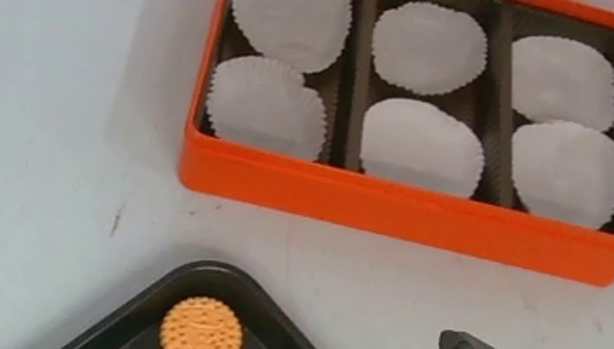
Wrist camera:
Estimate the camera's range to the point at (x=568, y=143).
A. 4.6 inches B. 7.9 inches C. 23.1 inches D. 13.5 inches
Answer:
C
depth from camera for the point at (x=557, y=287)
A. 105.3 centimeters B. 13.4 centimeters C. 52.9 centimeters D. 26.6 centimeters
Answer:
C
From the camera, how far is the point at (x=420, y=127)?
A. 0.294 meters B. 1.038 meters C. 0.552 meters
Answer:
C
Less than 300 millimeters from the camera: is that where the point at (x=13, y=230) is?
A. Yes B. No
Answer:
B
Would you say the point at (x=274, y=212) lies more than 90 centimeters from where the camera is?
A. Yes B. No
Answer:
B
